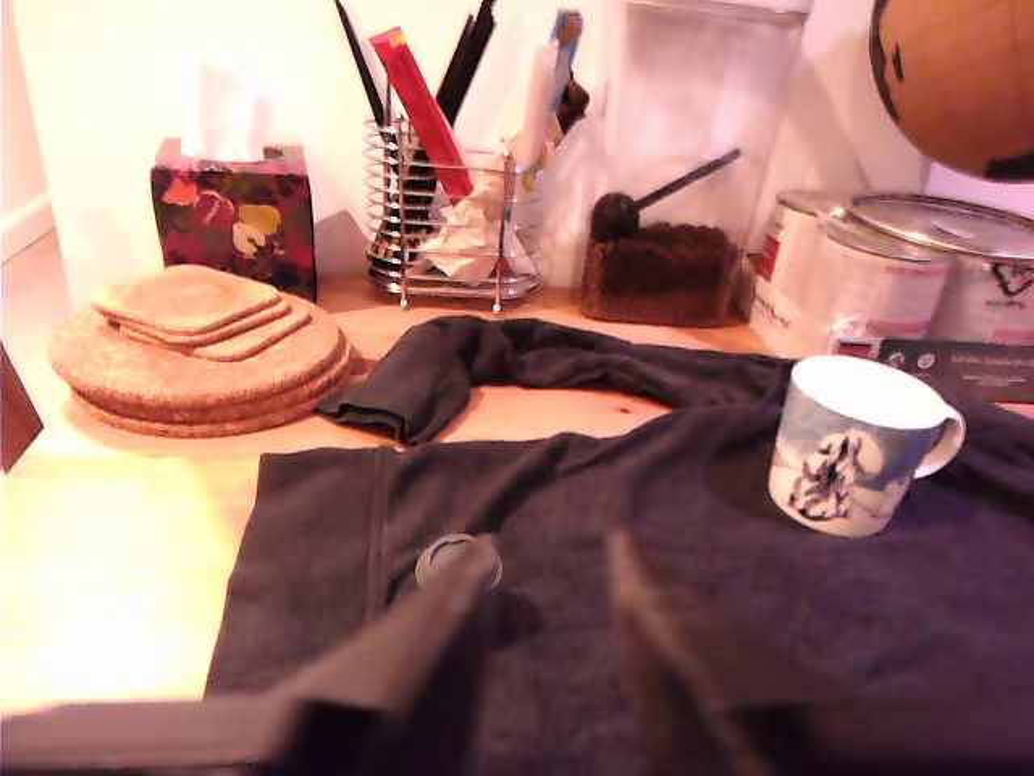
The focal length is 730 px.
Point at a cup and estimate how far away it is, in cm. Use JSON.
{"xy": [866, 429], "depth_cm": 39.0}
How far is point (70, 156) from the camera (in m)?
0.627
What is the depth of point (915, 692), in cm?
32.9
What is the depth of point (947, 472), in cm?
48.2
